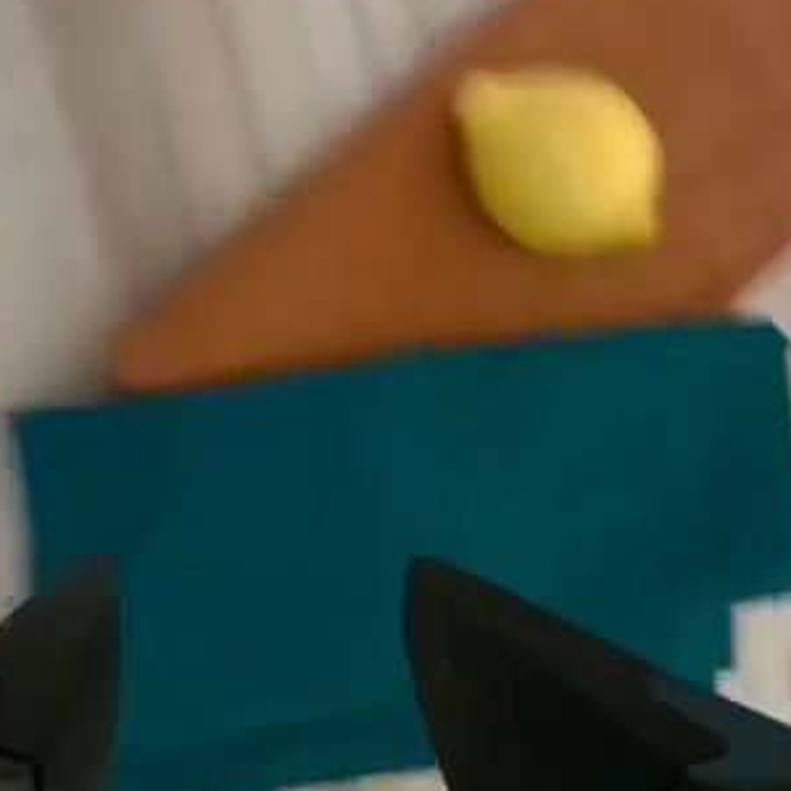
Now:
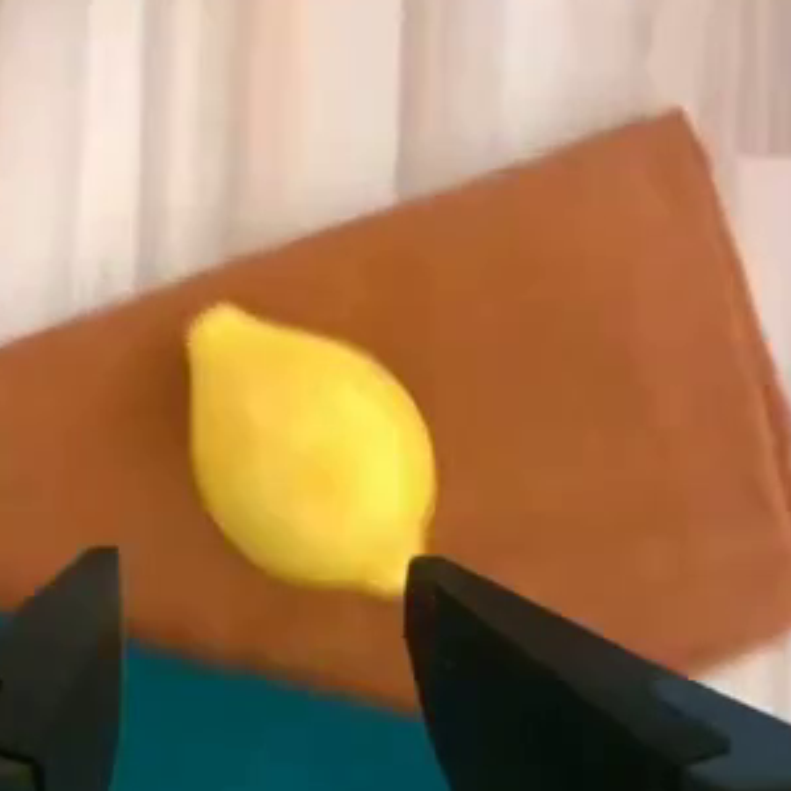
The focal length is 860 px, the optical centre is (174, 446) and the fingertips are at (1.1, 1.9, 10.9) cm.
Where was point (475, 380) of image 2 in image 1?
[645, 61]
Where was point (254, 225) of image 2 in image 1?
[437, 3]
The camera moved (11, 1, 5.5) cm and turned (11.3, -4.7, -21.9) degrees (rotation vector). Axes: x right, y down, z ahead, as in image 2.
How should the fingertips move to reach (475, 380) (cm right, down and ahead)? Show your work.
Match in image 1: (645, 61)
Lens distortion: small
Corrected for the turn = (645, 61) rotated by (-11.3, 4.7, 21.9) degrees = (796, 444)
Parallax in x = 796 - 475 = 321 px
Pixels from centre = 796 - 174 = 622 px
Depth = (focal length · move right - pixels from centre · move ahead) / parallax = (860 · 11 - 622 · 5.5) / 321 = (9460 - 3421) / 321 = 6039 / 321 = 18.8 cm
Right of the camera = (x - centre x) · depth / focal length = (475 - 174) · 18.8 / 860 = 6.6 cm
Down from the camera = (y - centre y) · depth / focal length = (380 - 446) · 18.8 / 860 = -1.4 cm
From the fingertips = (right, down, depth) - fingertips = (6.6, -1.4, 18.8) - (1.1, 1.9, 10.9) = (5.5, -3.3, 7.9) cm
Between the fingers? no
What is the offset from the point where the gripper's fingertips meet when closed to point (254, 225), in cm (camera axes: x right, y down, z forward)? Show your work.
Match in image 1: (437, 3)
Lens distortion: small
Corrected for the turn = (437, 3) rotated by (-11.3, 4.7, 21.9) degrees = (607, 320)
Parallax in x = 607 - 254 = 353 px
Pixels from centre = 607 - 174 = 433 px
Depth = (focal length · move right - pixels from centre · move ahead) / parallax = (860 · 11 - 433 · 5.5) / 353 = (9460 - 2381.5) / 353 = 7078.5 / 353 = 20.1 cm
Right of the camera = (x - centre x) · depth / focal length = (254 - 174) · 20.1 / 860 = 1.9 cm
Down from the camera = (y - centre y) · depth / focal length = (225 - 446) · 20.1 / 860 = -5.2 cm
From the fingertips = (right, down, depth) - fingertips = (1.9, -5.2, 20.1) - (1.1, 1.9, 10.9) = (0.8, -7.1, 9.2) cm
Between the fingers? no
